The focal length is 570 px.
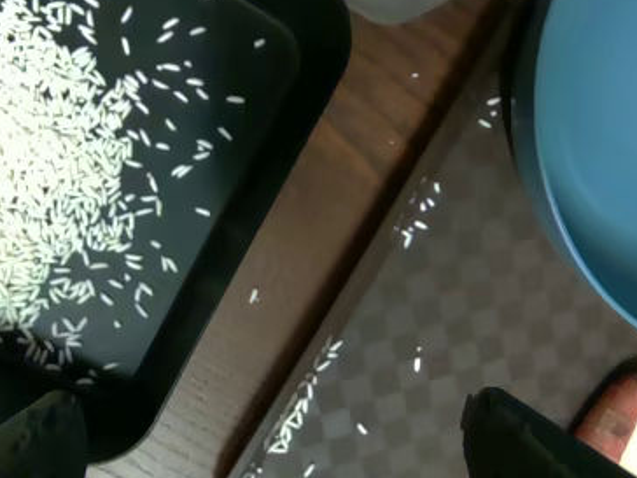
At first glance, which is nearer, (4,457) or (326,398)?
(4,457)

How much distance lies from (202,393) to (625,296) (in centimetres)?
17.6

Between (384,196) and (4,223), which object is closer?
(4,223)

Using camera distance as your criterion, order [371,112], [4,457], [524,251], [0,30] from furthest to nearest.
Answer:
1. [524,251]
2. [371,112]
3. [0,30]
4. [4,457]

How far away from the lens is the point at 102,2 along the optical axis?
20.3 centimetres

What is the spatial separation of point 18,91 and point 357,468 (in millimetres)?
209

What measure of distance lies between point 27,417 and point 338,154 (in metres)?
0.176

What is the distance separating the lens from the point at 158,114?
0.214m

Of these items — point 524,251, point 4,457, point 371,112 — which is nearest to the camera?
point 4,457

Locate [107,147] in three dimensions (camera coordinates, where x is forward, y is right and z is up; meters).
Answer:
(0.211, -0.081, 0.035)

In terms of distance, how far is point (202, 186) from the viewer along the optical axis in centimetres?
22.2

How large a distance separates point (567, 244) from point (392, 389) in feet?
0.316

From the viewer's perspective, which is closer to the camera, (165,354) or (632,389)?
(165,354)

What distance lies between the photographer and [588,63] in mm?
251

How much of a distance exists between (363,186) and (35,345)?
147 mm

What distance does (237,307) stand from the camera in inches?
9.29

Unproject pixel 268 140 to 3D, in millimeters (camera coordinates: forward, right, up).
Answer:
(223, -20, 39)

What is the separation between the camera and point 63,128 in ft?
0.677

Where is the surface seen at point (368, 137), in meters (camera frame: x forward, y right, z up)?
(0.239, 0.020, 0.042)

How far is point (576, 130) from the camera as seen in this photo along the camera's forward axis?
10.03 inches

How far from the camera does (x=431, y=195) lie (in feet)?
0.804

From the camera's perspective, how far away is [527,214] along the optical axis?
0.257 meters

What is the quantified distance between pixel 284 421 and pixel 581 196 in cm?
16.3
